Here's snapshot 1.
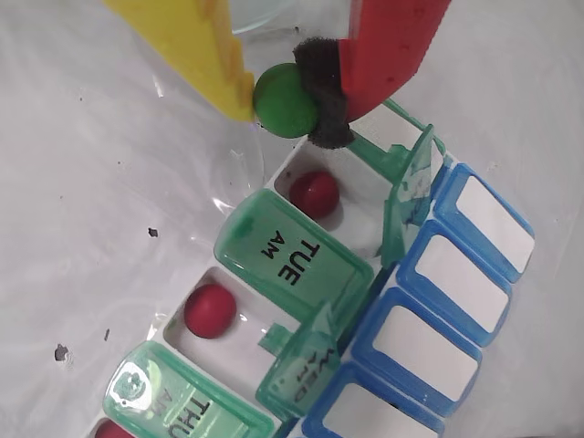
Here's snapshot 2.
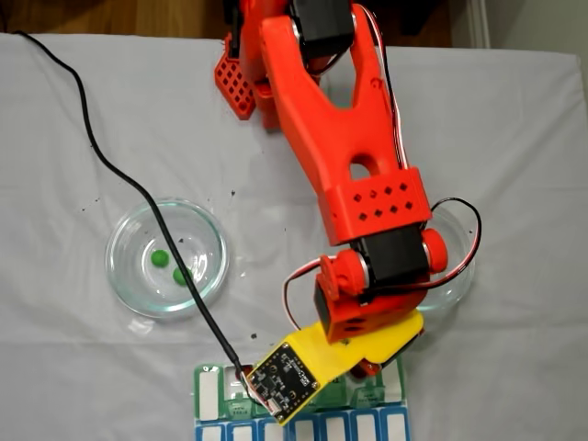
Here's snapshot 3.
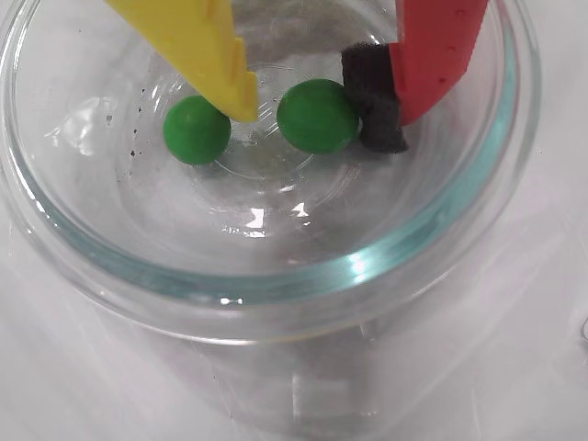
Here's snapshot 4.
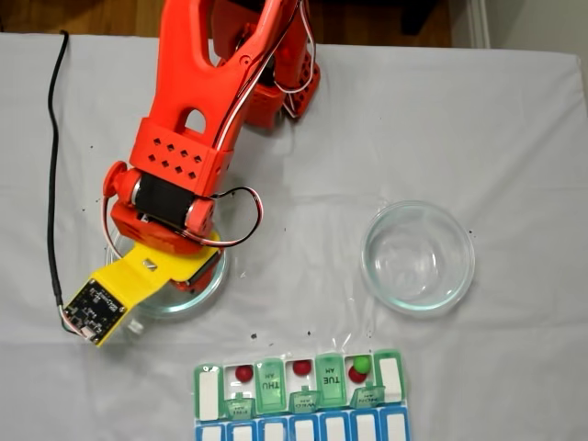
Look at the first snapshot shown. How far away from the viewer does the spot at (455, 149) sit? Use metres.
0.151
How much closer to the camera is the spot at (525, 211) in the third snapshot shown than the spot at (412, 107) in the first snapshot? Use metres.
0.048
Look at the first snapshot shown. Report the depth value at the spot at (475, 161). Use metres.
0.147
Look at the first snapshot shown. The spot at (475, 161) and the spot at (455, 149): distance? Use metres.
0.014
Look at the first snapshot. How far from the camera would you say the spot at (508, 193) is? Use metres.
0.141
